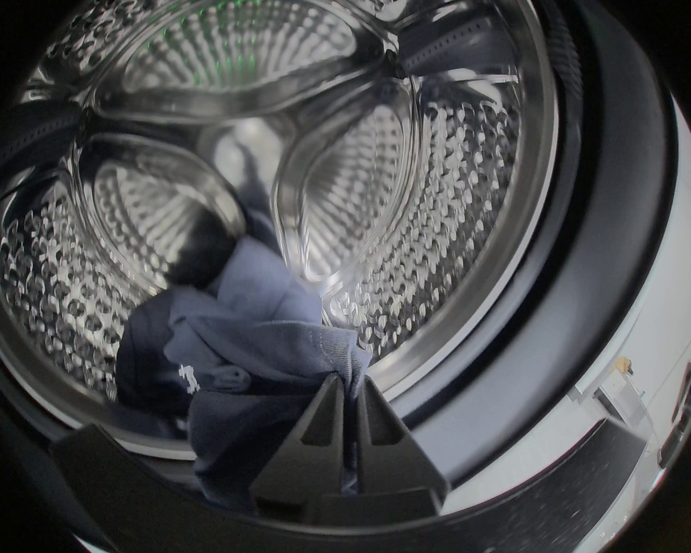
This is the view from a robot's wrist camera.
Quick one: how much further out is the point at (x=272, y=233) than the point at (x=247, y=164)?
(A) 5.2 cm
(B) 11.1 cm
(A)
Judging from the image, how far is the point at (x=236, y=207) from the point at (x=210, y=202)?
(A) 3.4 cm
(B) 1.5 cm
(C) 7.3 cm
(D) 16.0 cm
(A)
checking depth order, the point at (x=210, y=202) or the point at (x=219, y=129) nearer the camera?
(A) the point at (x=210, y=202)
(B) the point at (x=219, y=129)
(B)
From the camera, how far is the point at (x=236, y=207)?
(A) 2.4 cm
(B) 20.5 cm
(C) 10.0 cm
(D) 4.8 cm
(B)
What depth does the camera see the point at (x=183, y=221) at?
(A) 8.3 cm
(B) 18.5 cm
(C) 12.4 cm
(B)
